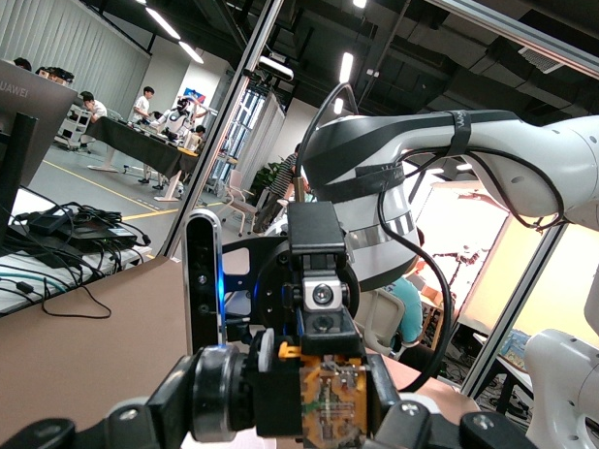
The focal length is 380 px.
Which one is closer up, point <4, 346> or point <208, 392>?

point <208, 392>

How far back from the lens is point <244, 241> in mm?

260

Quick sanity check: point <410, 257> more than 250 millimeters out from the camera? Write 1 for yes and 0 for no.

1

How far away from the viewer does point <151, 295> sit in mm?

1029

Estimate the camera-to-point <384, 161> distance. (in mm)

379

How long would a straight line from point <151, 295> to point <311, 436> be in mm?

994

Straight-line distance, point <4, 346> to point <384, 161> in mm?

681

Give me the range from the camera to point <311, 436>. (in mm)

131

